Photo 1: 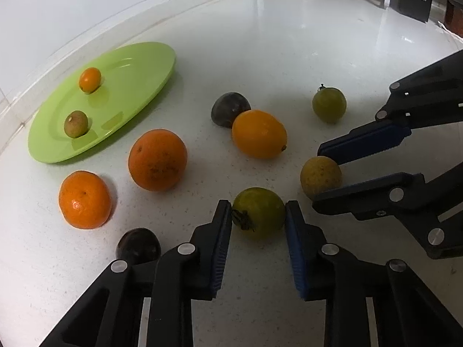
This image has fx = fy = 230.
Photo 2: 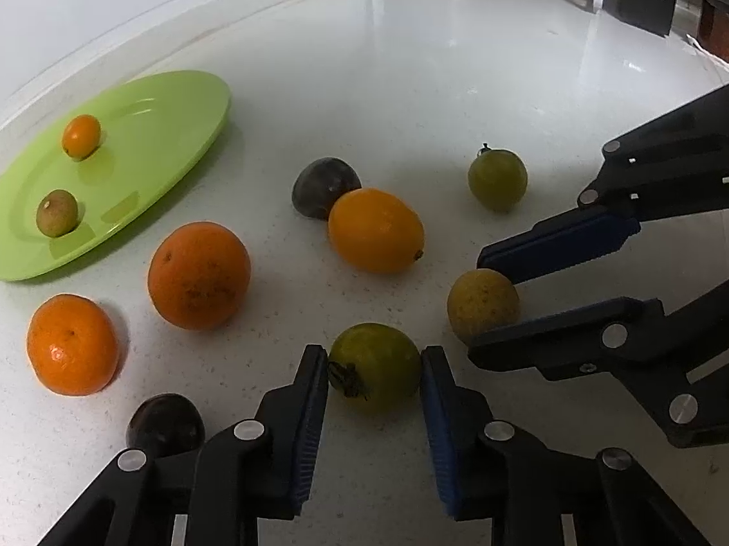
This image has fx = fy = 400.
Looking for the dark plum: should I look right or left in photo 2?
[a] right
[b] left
[b] left
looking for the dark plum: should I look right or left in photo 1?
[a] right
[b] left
[b] left
